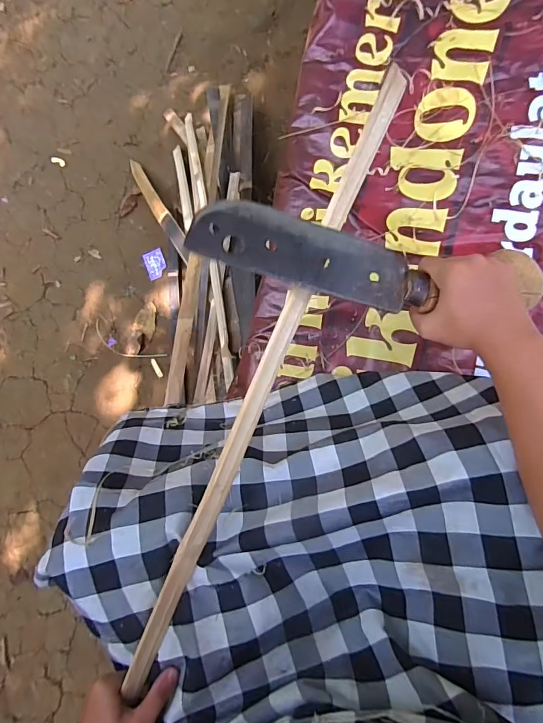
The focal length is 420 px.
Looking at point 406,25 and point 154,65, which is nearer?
point 406,25

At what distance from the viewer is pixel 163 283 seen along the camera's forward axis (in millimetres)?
1188

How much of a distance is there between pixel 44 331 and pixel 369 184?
105.2 cm

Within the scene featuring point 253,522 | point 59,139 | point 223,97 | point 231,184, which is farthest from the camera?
point 59,139

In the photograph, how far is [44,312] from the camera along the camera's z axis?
1.27 meters

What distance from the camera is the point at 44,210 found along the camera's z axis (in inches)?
49.92

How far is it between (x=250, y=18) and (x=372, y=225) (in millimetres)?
949

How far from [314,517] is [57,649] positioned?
1.17 m

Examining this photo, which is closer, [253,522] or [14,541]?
[253,522]

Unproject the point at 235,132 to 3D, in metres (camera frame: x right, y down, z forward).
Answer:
(-0.096, -0.612, 1.128)

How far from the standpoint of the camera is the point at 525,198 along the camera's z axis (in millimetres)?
594

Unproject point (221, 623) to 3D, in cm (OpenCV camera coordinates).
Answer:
(-5.1, 26.7, 43.1)

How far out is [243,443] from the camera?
1.404 ft

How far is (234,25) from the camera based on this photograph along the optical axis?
118.0 cm

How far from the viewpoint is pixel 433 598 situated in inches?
16.55

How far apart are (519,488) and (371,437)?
150mm

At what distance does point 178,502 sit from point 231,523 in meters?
0.06

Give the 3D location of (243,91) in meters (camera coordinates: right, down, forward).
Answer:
(-0.078, -0.748, 1.173)

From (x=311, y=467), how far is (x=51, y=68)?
147.3cm

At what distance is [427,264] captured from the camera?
421 millimetres

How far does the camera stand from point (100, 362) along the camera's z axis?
1.23 metres

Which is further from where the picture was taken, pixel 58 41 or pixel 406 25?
pixel 58 41

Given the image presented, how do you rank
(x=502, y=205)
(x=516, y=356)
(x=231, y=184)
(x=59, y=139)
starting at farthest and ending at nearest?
(x=59, y=139) > (x=231, y=184) > (x=502, y=205) > (x=516, y=356)
